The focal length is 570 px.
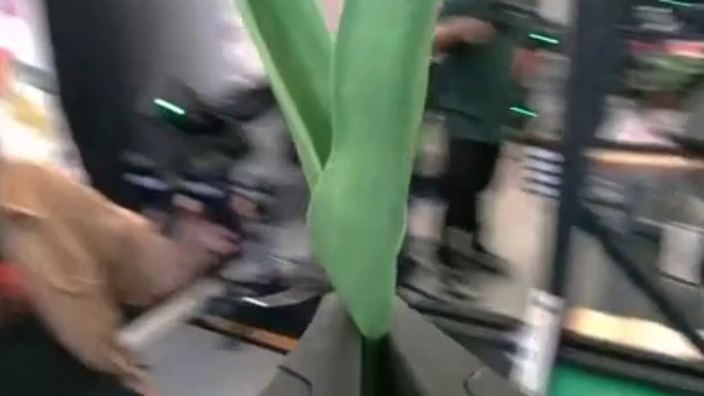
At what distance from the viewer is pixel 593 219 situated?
743mm

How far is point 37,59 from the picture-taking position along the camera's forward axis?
1.909m

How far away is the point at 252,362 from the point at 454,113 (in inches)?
55.22

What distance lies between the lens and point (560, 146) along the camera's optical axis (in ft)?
2.431

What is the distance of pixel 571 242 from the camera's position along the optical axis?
0.759m

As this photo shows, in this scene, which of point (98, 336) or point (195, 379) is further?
point (195, 379)

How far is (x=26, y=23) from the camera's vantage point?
1874 millimetres

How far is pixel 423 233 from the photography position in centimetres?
304.5

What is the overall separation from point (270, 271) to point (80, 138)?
3.708ft

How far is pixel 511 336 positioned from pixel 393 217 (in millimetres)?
834

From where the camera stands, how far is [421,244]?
3052 mm

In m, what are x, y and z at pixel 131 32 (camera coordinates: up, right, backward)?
(0.674, -0.899, -2.237)

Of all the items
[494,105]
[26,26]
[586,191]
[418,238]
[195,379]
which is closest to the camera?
[586,191]

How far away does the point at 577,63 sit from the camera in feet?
2.330

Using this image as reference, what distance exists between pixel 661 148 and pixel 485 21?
2.812ft

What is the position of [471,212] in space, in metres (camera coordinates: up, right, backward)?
(-0.075, 0.565, -2.760)

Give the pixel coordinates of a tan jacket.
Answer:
(51, 247)

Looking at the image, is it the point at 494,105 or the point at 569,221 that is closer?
the point at 569,221
